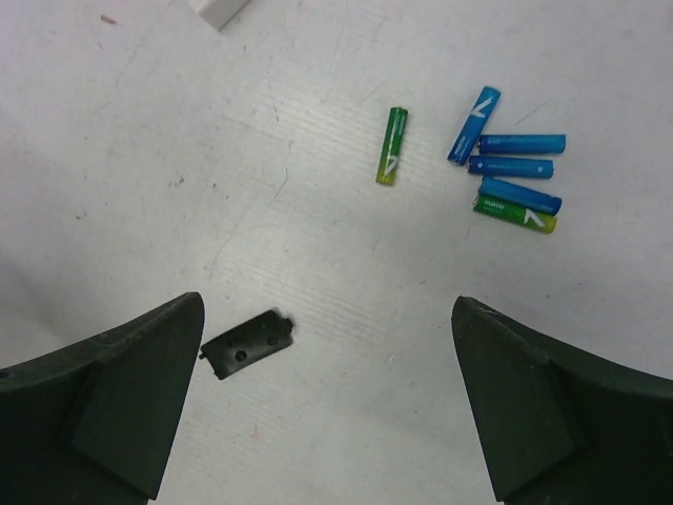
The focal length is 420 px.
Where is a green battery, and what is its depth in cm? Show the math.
Location: (391, 149)
Edges: (384, 184), (400, 107)
Span in the image = sqrt((400 - 384)**2 + (184 - 107)**2) = 79 px
True span ~ 4.3 cm
Depth = focal length * true span / span in the image = 420 * 4.3 / 79 = 22.9 cm
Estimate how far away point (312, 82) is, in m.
0.244
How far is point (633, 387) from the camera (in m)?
0.066
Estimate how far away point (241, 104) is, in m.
0.254
